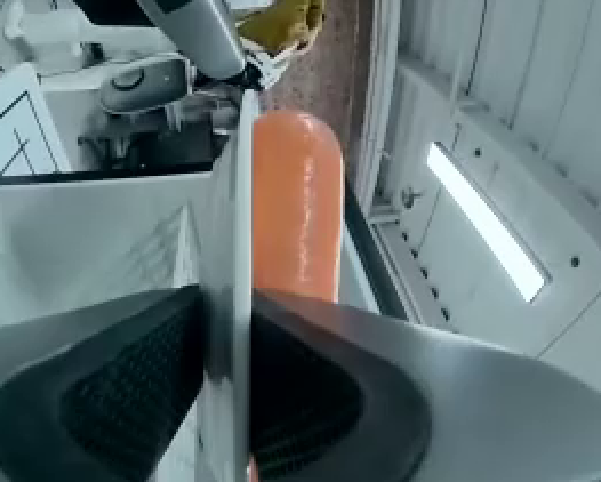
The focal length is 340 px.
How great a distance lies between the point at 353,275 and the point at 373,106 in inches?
116.30

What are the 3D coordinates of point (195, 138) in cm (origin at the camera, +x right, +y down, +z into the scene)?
(-82.9, -79.7, 258.7)

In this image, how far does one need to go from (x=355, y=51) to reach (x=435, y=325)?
99.48 inches

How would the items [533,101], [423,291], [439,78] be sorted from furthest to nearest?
1. [423,291]
2. [439,78]
3. [533,101]

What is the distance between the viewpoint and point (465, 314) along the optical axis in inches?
117.51

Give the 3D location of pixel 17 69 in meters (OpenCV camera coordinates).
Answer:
(-0.482, -0.264, 0.409)

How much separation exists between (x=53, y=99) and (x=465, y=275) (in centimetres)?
333.9

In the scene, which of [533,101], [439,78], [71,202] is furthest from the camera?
[439,78]

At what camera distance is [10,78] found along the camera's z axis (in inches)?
15.56

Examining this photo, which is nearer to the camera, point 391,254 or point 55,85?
point 55,85

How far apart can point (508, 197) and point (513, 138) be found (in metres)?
0.413

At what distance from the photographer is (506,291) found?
243.5cm

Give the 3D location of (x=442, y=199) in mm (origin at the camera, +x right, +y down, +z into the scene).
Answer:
(1214, -301, 2992)

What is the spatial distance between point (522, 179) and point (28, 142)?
217.7cm

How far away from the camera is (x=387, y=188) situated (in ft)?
12.933

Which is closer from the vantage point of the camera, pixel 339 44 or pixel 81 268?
pixel 81 268

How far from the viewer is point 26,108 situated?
1.452 feet

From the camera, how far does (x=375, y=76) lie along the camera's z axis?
275.8 centimetres

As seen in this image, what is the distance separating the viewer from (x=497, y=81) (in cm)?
200.6

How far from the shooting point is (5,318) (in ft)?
1.111

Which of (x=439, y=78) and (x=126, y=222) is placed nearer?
(x=126, y=222)

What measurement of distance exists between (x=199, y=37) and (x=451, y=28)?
9.120 ft

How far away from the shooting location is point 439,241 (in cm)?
316.9
